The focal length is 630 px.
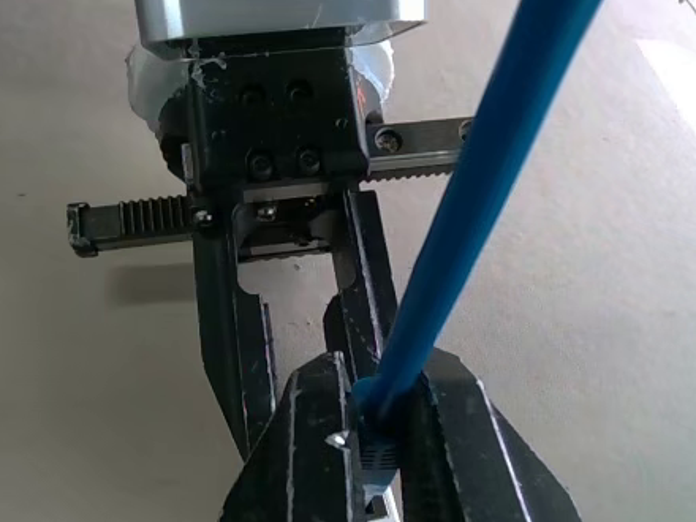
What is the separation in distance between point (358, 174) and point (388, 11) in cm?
3.1

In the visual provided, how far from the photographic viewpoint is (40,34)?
21.6 centimetres

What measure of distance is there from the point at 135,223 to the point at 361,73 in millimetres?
62

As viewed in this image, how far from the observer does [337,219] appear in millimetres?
141

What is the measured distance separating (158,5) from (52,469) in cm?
10.2

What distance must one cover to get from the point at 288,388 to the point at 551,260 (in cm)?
13.9

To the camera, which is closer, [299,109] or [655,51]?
[299,109]

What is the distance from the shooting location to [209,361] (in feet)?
0.419

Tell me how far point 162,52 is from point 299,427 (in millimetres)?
85

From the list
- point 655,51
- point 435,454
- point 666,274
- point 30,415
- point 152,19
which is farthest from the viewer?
point 655,51

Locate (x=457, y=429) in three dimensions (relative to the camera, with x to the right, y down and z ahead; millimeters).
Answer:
(12, 19, 70)

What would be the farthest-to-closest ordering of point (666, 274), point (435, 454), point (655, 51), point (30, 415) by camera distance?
point (655, 51), point (666, 274), point (30, 415), point (435, 454)

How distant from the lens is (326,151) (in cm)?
12.6

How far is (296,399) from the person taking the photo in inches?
2.91

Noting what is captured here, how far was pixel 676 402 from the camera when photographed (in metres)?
0.174

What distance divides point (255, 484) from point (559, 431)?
12.1cm

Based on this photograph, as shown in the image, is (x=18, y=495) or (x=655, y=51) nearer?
(x=18, y=495)

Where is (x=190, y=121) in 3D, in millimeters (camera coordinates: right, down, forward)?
(-31, -28, 123)

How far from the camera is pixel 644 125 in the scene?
24.0 centimetres

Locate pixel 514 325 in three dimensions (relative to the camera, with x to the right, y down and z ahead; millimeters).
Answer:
(48, 19, 181)

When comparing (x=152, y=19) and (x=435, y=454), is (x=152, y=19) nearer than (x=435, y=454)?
No

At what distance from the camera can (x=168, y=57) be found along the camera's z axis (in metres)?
0.125

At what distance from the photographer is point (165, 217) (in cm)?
14.5
